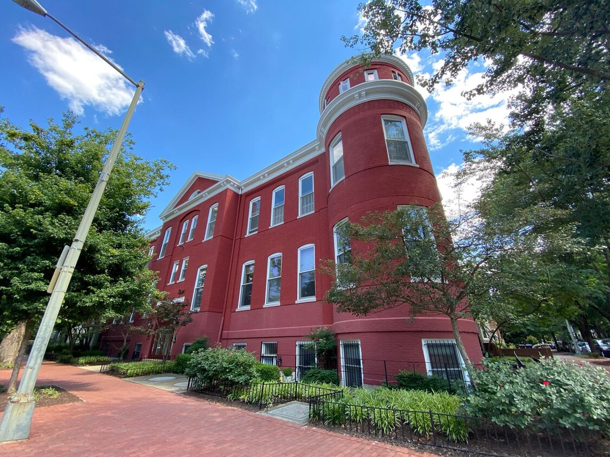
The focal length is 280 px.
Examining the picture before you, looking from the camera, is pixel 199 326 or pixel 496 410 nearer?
pixel 496 410

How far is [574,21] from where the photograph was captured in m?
5.32

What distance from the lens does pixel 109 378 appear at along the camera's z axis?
12.3 m

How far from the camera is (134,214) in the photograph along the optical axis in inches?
426

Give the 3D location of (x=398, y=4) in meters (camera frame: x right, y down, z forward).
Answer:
(2.28, -5.46, 6.78)

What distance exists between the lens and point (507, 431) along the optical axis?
4484 mm

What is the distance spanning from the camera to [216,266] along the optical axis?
1587 cm

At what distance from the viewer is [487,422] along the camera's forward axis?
178 inches

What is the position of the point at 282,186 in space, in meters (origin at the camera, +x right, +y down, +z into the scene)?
(-1.29, -2.44, 16.19)

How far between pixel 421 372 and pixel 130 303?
9.48m

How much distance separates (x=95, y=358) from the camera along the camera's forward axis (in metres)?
19.6

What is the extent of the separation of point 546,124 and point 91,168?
17.8 meters

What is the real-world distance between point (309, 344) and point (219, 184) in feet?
41.3

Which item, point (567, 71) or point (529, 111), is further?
point (529, 111)

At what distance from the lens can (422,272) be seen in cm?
598

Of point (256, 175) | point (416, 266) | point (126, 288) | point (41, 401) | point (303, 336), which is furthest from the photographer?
point (256, 175)

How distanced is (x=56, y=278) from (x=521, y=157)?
14.7 meters

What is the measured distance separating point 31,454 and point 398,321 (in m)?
7.95

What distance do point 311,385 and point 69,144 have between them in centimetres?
1130

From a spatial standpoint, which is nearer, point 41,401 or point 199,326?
point 41,401

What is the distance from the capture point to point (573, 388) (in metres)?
4.02

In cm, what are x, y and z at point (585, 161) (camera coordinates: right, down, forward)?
(769, -183, 762)

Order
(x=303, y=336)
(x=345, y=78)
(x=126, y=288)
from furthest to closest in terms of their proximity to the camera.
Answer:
(x=345, y=78)
(x=303, y=336)
(x=126, y=288)
